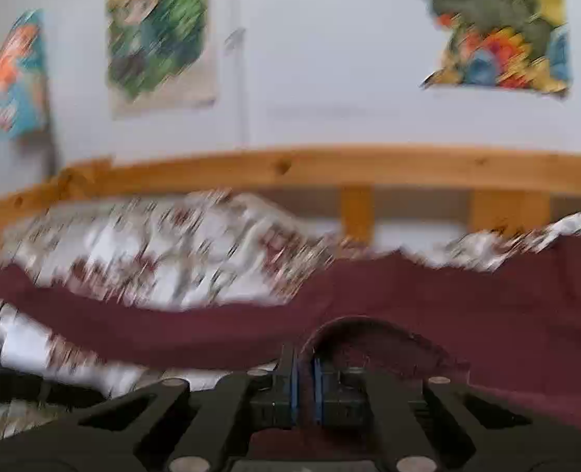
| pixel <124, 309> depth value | 43.3 cm |
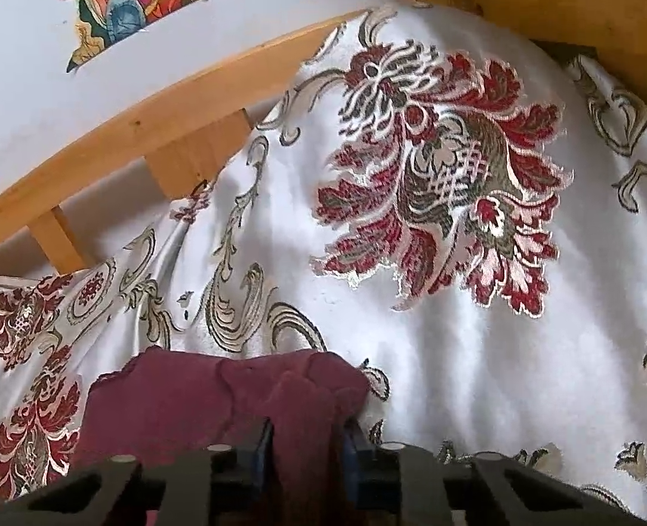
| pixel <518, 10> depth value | 28.8 cm |
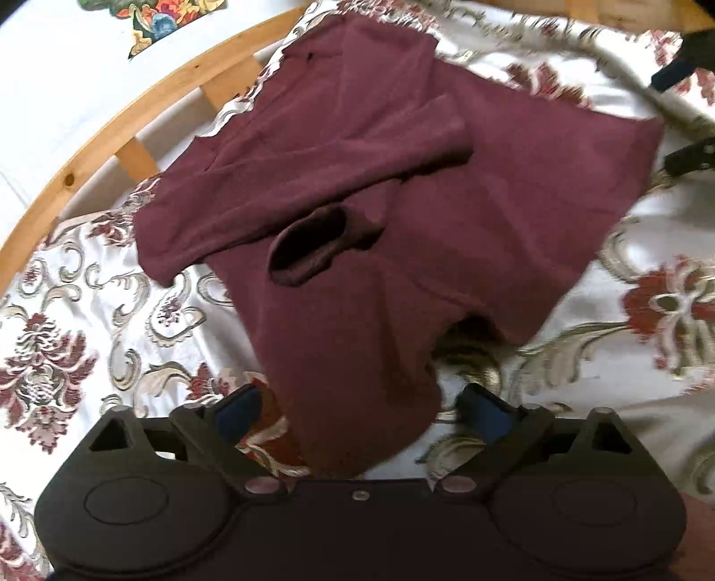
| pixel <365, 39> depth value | 35.8 cm |
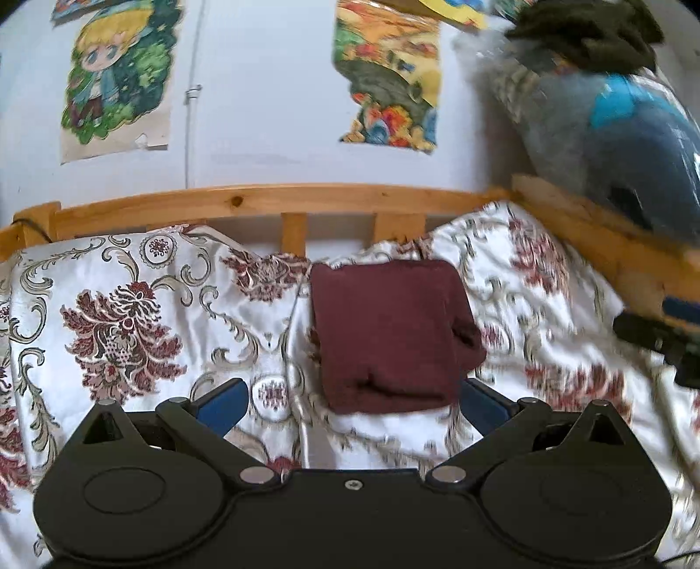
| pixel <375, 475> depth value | 6.1 cm |
